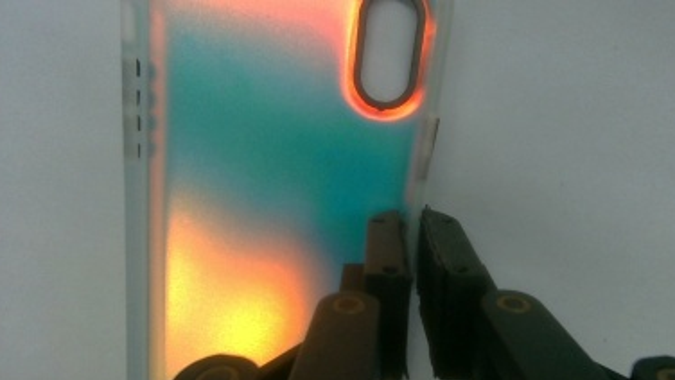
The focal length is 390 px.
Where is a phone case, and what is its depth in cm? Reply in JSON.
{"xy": [284, 155], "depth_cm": 11.0}
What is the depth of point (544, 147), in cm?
13.3
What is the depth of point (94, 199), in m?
0.130
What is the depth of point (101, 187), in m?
0.129
